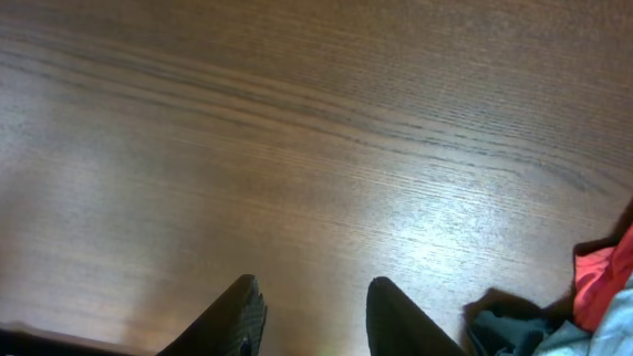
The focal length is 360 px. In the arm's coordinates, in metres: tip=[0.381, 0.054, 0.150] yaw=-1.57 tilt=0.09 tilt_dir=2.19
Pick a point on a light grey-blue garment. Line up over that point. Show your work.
Light grey-blue garment: at (560, 341)
Spot straight below the gripper: (332, 103)
Offset right in the picture ≈ 0.196 m
Offset up in the picture ≈ -0.194 m
Picture right, in the arm's axes = (cos(yaw), sin(yaw)) = (cos(-1.57), sin(-1.57)) = (0.001, -1.000)
Picture up, in the arm's axes = (-sin(yaw), cos(yaw)) = (1.000, 0.001)
Move = offset right * picture right + offset up * picture up = 0.196 * (0.001, -1.000) + (-0.194) * (1.000, 0.001) = (-0.194, -0.196) m
Target = tip + move = (0.381, 0.054) + (-0.194, -0.196) = (0.187, -0.142) m
Distance to move = sqrt((-0.194)^2 + (-0.196)^2) = 0.276 m
Lined up already (within 0.02 m)? 0.276 >= 0.02, so no
